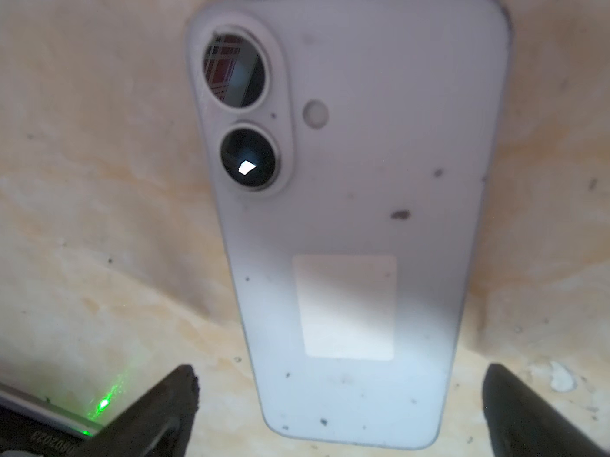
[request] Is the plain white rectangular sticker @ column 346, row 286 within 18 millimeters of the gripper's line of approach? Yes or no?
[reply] no
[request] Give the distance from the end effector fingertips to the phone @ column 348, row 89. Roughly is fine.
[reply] Close to 82 millimeters.
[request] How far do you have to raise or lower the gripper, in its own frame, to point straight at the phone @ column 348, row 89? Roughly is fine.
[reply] It's 82 millimeters up.
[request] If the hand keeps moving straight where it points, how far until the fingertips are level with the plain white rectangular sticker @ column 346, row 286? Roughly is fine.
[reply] Still 8 millimeters.
